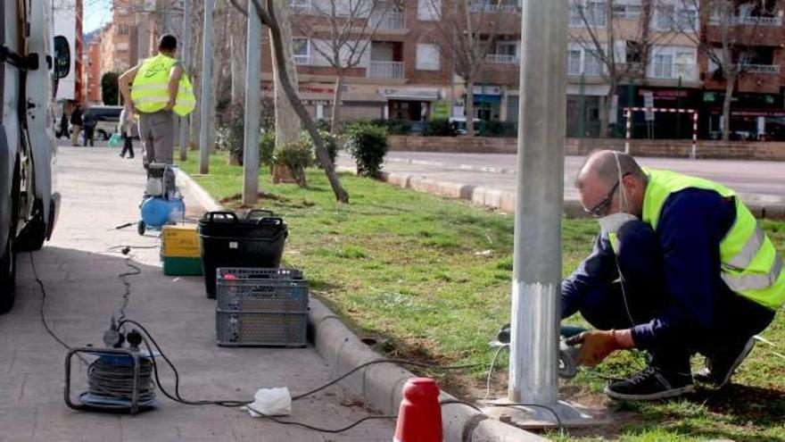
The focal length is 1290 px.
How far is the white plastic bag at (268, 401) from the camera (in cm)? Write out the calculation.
Opposite edges: (244, 408), (291, 405)
Physical size ≈ 22.7 cm
Size in pixels = √((291 − 244)² + (408 − 405)²) = 47 px
Distance from the camera = focal length × physical size / size in pixels = 1290 × 22.7 / 47 = 623.0 cm
